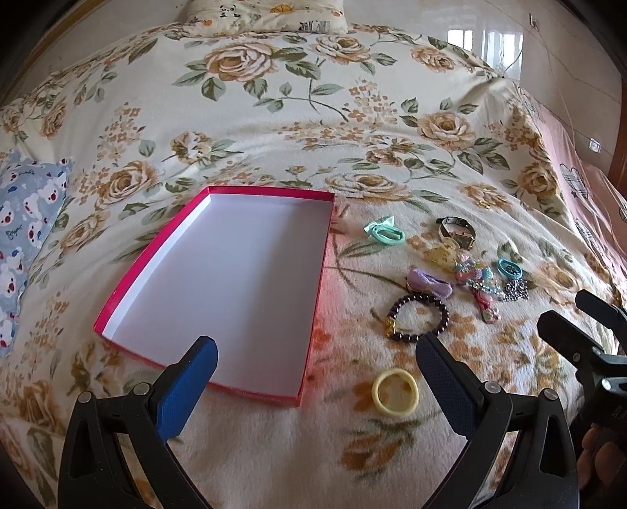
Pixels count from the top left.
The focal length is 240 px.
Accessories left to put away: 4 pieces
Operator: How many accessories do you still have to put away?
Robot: 4 pieces
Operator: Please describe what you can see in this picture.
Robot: Dark gripper jaws are held over a floral bedspread with an open, pink-red-rimmed white box and a scattering of bracelets, hair ties and other small accessories.
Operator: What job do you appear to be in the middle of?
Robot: It looks like small accessories are to be put into the shallow box.
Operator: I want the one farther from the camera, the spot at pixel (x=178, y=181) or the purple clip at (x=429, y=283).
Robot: The spot at pixel (x=178, y=181).
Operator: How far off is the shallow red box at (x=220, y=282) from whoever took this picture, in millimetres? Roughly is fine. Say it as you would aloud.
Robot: Two hundred fifty millimetres.
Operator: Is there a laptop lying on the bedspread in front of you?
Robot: No, there is no laptop on the bedspread.
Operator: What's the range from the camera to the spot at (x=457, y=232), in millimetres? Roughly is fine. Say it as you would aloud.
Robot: Two hundred ninety-nine millimetres.
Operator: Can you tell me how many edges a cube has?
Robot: A cube has twelve edges.
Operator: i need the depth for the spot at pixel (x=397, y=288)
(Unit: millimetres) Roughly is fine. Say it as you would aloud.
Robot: Two hundred forty-three millimetres.
